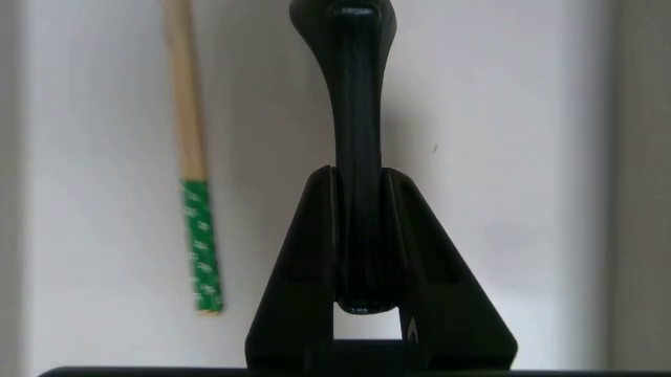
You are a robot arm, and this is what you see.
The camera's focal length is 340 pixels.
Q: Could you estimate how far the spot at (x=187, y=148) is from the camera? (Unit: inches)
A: 7.4 inches
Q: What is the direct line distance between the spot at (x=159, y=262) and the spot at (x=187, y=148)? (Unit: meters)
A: 0.068 meters
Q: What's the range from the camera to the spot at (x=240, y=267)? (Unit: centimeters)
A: 19.5 centimeters
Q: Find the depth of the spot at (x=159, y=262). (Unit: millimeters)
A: 195 millimeters
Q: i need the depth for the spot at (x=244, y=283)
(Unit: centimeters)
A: 19.5 centimeters
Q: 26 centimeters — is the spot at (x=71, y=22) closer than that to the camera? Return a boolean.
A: true
